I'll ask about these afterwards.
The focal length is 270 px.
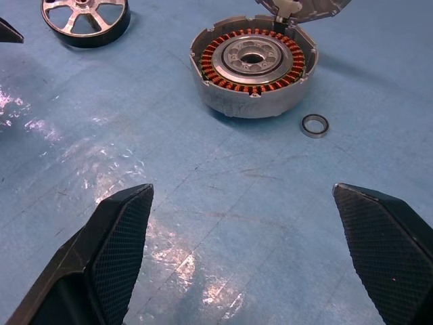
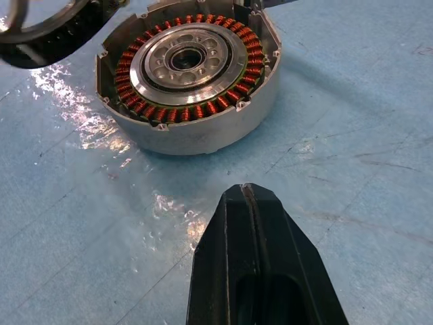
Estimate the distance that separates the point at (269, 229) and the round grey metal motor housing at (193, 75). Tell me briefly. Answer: I'd say 9.4 cm.
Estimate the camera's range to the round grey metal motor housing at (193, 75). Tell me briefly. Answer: I'd say 13.6 cm.
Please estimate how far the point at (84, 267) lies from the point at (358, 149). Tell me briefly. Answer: Somewhere around 14.7 cm.
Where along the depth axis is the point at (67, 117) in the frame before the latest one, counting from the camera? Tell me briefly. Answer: About 22.6 cm from the camera.
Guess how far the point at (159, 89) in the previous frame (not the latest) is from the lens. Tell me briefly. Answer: It's about 23.6 cm away.
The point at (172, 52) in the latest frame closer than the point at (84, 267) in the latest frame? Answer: no
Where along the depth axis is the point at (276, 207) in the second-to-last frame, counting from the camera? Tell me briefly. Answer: I'd say 17.5 cm.
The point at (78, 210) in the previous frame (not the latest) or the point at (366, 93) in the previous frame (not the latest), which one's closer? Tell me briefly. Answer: The point at (78, 210) in the previous frame (not the latest) sits closer.
